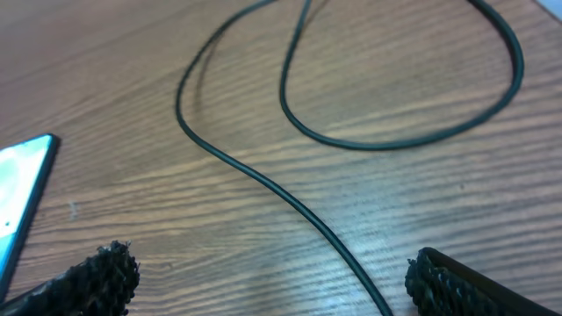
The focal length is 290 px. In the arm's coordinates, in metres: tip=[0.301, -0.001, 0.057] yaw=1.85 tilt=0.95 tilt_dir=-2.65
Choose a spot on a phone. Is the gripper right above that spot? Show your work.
Phone: at (28, 157)
Spot straight below the gripper: (315, 280)
Error right in the picture ≈ -0.276 m
Error up in the picture ≈ 0.115 m
Picture right, in the arm's axes = (cos(yaw), sin(yaw)) = (cos(1.85), sin(1.85)) = (-0.276, 0.961)
Picture up, in the arm's axes = (-sin(yaw), cos(yaw)) = (-0.961, -0.276)
Move = error right × picture right + error up × picture up = -0.276 × (-0.276, 0.961) + 0.115 × (-0.961, -0.276) = (-0.034, -0.297) m
Goal = tip + move = (0.301, -0.001) + (-0.034, -0.297) = (0.267, -0.298) m
Distance to move = √((-0.034)² + (-0.297)²) = 0.299 m
Lined up (within 0.02 m)? 0.299 ≥ 0.02, so no
